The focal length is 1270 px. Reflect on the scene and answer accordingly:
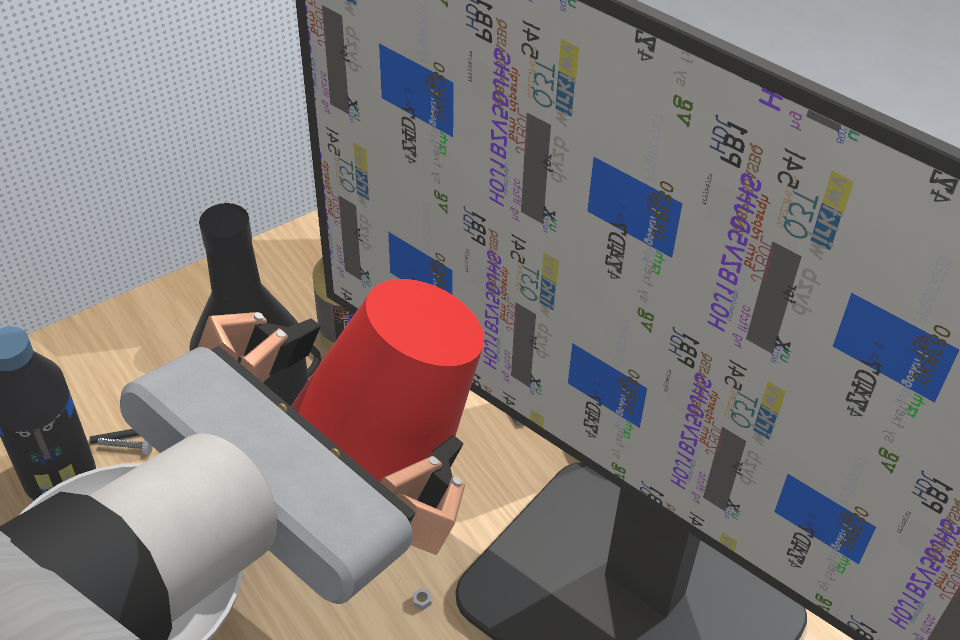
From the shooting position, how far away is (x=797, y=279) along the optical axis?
2.036 ft

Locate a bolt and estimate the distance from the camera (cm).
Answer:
(127, 444), 101.6 cm

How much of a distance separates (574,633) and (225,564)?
1.467 ft

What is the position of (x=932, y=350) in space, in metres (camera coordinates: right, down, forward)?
(0.211, 0.014, 0.591)

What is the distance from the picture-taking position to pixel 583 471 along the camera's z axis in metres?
1.006

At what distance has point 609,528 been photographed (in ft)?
3.188

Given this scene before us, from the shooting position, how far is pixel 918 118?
232.4 cm

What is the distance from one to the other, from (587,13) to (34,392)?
51.1cm

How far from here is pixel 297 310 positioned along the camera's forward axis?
1126mm

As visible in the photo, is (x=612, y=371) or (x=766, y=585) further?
(x=766, y=585)

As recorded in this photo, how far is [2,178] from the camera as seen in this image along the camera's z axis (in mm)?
1292

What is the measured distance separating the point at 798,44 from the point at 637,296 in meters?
1.907

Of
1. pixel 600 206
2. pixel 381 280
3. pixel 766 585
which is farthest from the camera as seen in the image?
pixel 766 585

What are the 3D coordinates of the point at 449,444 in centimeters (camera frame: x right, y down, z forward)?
(-1.5, 6.1, 62.4)

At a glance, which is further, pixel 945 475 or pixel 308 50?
pixel 308 50

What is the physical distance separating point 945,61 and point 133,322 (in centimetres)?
185.4

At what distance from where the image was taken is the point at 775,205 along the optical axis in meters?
0.601

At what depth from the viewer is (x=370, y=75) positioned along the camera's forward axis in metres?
0.748

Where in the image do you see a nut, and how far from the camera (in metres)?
(420, 594), 0.939 metres
